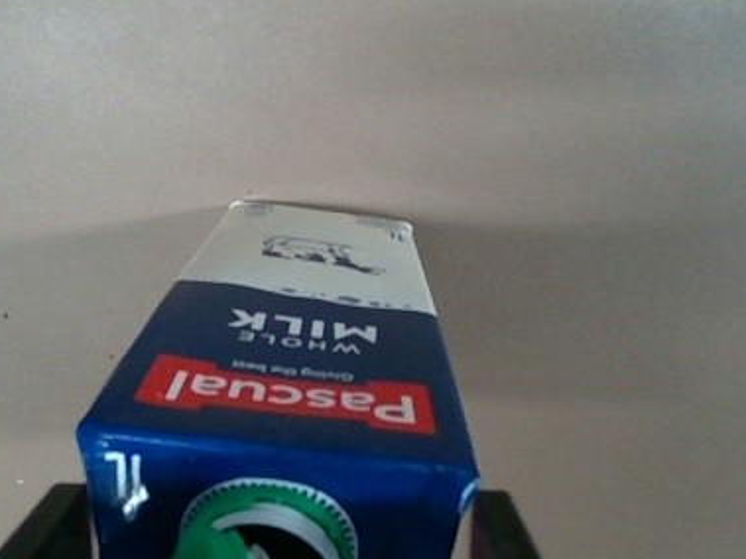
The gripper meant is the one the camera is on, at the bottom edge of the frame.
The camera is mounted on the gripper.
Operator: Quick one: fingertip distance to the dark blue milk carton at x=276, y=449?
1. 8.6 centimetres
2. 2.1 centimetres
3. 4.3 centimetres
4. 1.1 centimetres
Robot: 3
